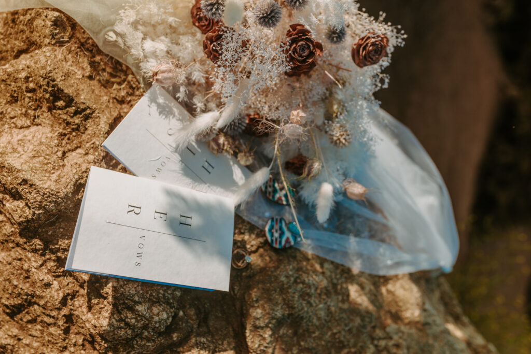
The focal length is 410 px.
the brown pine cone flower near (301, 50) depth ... 35 cm
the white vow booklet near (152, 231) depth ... 35 cm
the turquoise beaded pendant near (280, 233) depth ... 42 cm
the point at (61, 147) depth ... 37 cm
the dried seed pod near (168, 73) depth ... 37 cm
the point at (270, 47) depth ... 36 cm
